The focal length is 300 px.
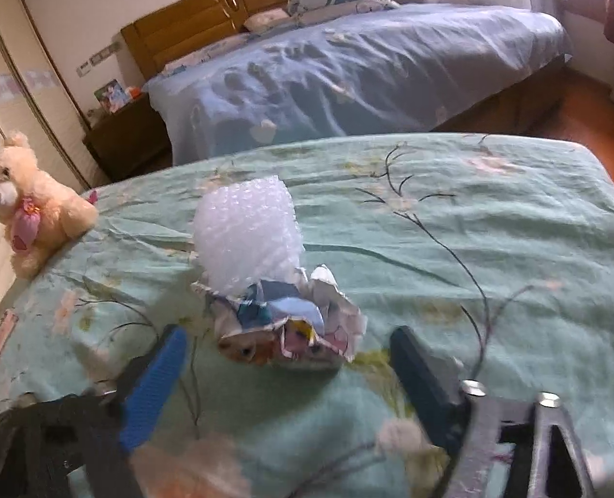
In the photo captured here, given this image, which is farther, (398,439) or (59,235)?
(59,235)

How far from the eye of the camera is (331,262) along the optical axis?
180 millimetres

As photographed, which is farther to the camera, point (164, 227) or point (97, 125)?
point (97, 125)

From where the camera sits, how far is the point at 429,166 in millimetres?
211

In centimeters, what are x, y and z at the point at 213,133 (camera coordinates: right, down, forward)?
(-13.0, -16.3, 38.4)

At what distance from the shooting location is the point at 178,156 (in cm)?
48.0

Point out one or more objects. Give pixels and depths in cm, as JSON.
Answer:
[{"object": "green floral bed", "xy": [497, 254], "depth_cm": 14.5}]

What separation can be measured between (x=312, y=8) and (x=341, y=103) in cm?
136.4

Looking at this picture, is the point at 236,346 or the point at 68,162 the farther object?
the point at 68,162

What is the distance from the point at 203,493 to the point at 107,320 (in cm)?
16.5

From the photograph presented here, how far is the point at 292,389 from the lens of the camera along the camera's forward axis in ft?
0.435

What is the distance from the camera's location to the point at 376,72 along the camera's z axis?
437 mm

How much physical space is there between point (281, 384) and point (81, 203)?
0.383 metres

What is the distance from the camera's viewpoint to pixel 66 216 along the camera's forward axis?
322 millimetres

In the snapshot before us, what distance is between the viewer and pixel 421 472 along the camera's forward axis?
0.089 meters

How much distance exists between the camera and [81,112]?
1621mm

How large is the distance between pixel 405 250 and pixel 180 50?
2381 mm

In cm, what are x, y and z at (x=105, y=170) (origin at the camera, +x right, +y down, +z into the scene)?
(-146.2, -57.8, 175.5)
